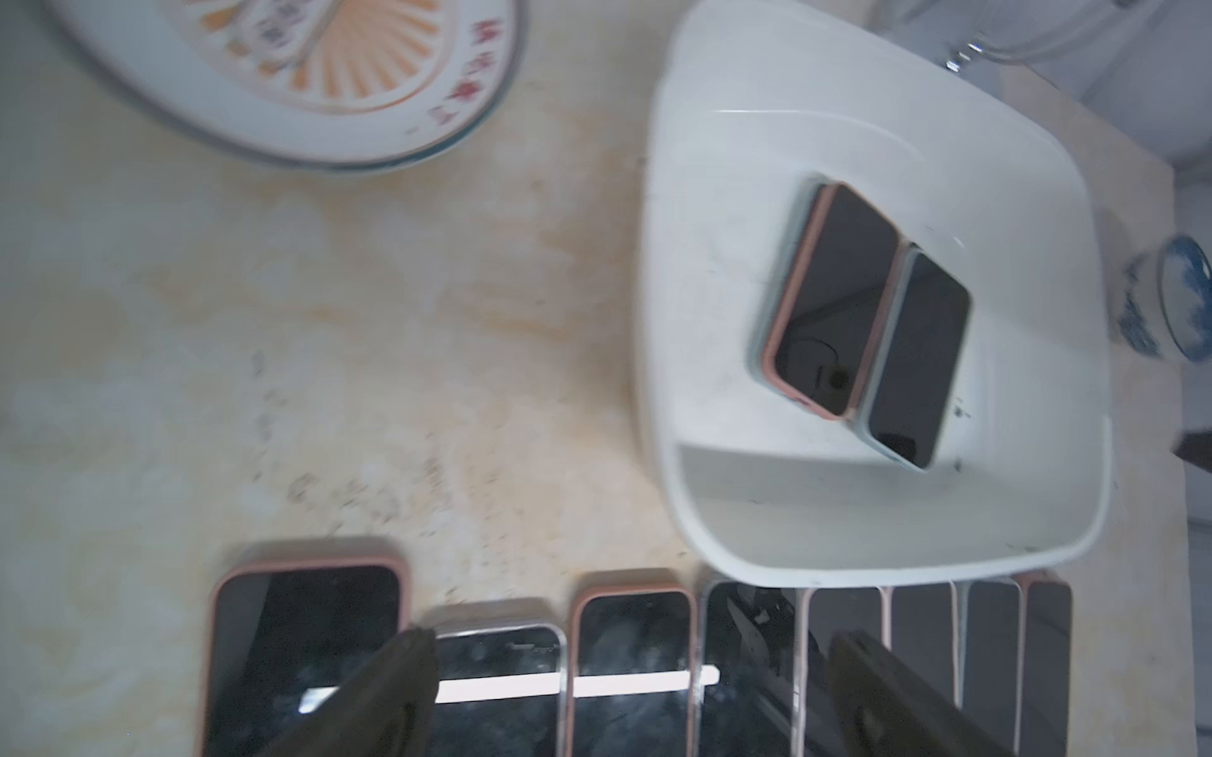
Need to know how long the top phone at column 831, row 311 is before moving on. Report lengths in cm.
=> 14.5 cm
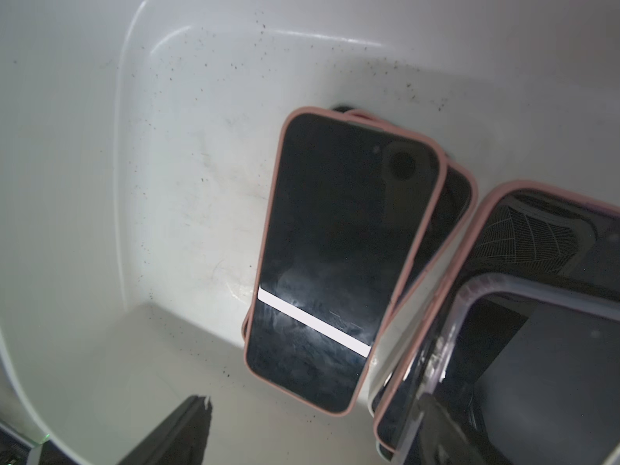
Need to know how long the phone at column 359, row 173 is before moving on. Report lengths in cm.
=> 14.4 cm
